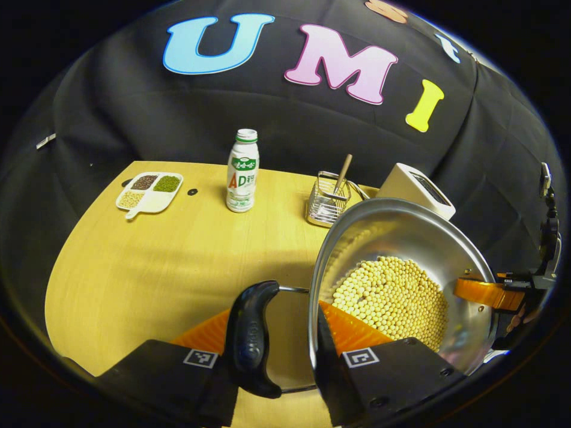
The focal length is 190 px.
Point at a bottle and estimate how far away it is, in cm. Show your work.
Position in the image: (243, 171)
Edges: (228, 169), (258, 171)
Size in the image = sqrt((258 - 228)**2 + (171 - 169)**2) = 30 px
Real size ~ 6.0 cm
Distance = focal length * real size / size in the image = 190 * 6.0 / 30 = 38.0 cm
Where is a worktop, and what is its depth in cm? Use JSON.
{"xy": [149, 276], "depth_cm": 27.1}
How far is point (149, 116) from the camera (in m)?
0.42
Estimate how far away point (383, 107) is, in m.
0.51
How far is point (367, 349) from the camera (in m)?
0.06
